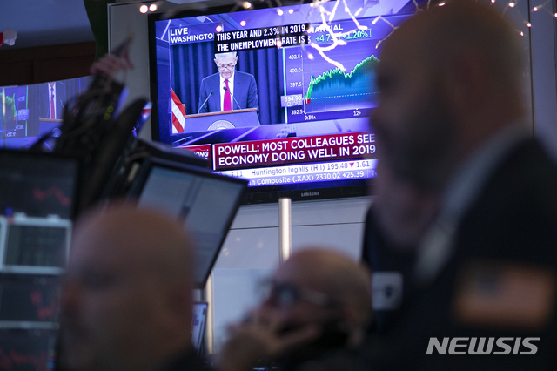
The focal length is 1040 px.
Measured point to point, the computer monitor at (191, 205) and the eyeglasses at (292, 294) are 1.10 metres apart.
At full length, the eyeglasses at (292, 294) measures close to 0.15 metres.
Comparing how far the eyeglasses at (292, 294) and the computer monitor at (191, 205) are from the camera, the nearer is the eyeglasses.
